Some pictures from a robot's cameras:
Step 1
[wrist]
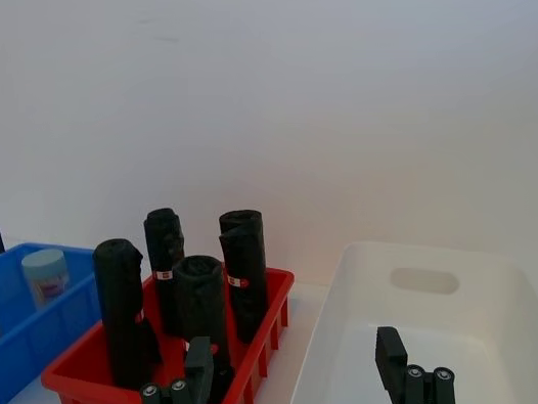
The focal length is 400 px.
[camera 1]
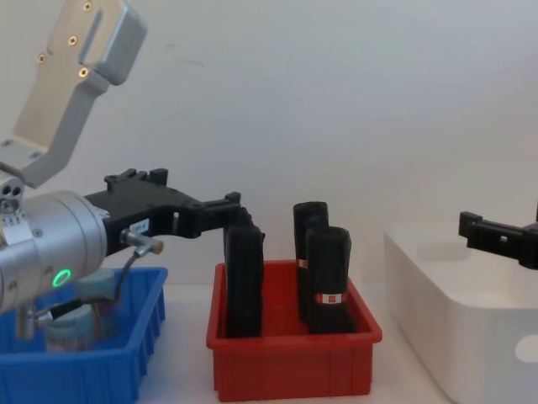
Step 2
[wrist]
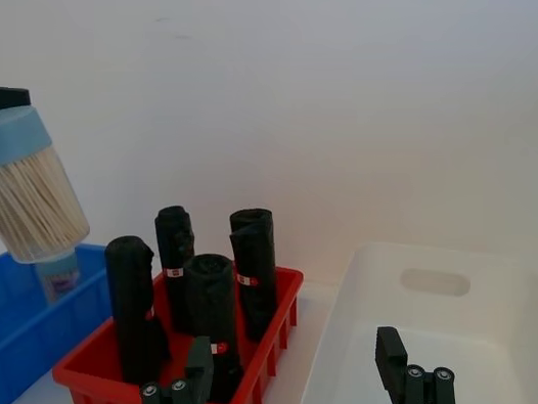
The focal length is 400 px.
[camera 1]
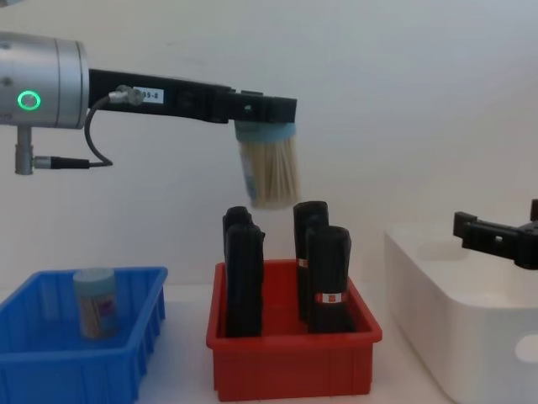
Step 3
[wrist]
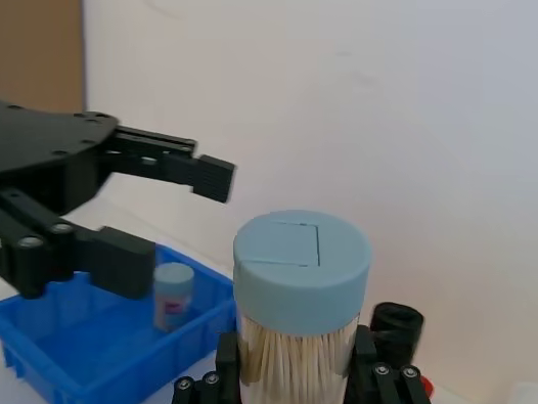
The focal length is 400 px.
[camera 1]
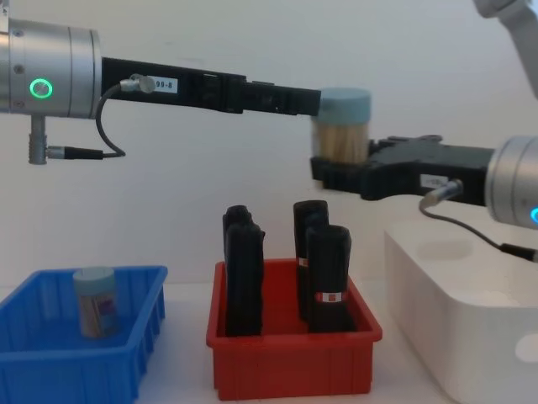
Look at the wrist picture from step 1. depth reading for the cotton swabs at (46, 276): 523 millimeters
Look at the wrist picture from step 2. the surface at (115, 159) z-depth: 659 millimeters
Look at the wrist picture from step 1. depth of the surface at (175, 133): 598 millimeters
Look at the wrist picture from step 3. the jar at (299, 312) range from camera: 115 millimeters
